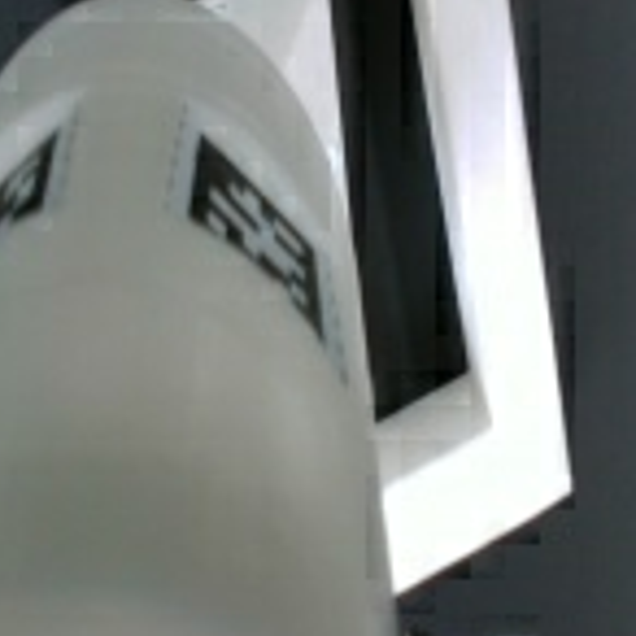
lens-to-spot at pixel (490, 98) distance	187 mm
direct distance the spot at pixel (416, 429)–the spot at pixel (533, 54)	76 mm
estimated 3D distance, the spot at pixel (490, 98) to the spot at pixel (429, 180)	37 mm
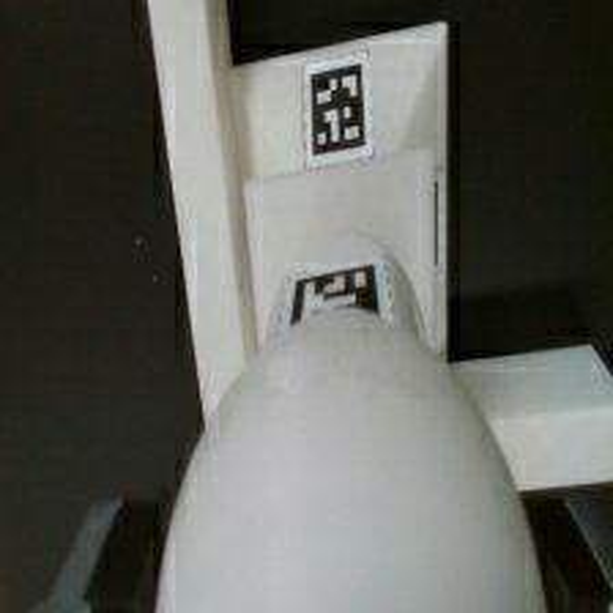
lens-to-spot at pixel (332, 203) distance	129 mm
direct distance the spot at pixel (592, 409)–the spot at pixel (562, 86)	74 mm
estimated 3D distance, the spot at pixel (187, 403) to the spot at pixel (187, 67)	100 mm
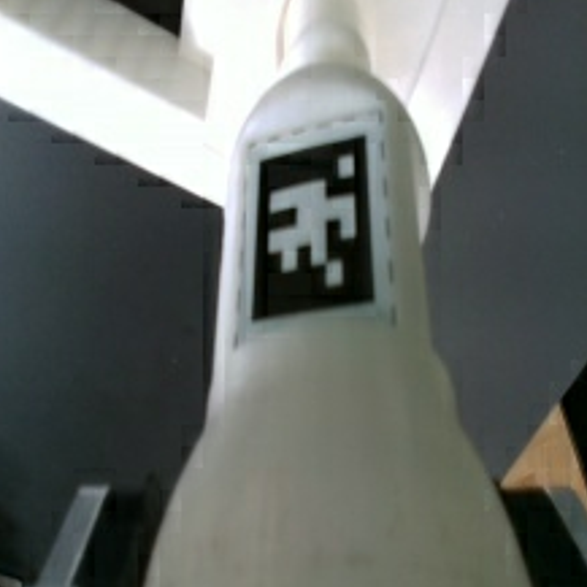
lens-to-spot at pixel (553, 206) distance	217 mm
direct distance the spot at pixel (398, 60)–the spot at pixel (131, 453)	232 mm
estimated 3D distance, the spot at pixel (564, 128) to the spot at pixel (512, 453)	145 mm
